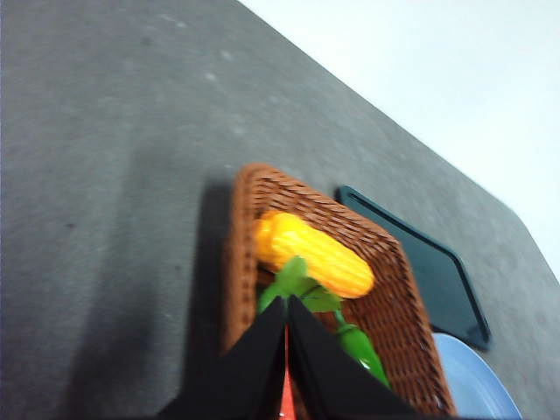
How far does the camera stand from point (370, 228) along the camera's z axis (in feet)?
1.237

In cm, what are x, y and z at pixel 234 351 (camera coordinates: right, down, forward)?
(-1.3, 3.2, 9.0)

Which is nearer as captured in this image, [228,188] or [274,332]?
[274,332]

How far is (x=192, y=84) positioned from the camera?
438 millimetres

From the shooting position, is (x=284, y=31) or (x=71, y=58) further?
(x=284, y=31)

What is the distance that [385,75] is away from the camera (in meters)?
0.798

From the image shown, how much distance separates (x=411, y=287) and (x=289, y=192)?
0.143 m

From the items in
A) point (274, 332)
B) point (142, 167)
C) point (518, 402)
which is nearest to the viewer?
point (274, 332)

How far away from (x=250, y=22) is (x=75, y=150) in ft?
1.509

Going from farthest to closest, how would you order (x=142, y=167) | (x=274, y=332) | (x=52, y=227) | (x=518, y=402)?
(x=518, y=402), (x=142, y=167), (x=52, y=227), (x=274, y=332)

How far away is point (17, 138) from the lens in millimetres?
264

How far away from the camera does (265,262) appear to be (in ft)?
0.977

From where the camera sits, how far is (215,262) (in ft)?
1.031

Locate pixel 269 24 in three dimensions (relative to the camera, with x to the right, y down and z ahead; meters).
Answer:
(-0.038, -0.329, 0.708)

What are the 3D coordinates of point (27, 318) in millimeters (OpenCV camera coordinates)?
(-138, 57, 209)

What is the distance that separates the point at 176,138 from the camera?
36.9 centimetres

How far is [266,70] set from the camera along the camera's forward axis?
1.930 ft

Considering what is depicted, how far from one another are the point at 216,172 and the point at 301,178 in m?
0.129

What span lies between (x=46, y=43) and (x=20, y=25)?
0.073ft

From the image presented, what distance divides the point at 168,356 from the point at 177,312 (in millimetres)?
30

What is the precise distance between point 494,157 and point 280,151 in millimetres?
723

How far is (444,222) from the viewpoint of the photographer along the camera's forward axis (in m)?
0.715

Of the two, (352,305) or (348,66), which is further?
(348,66)
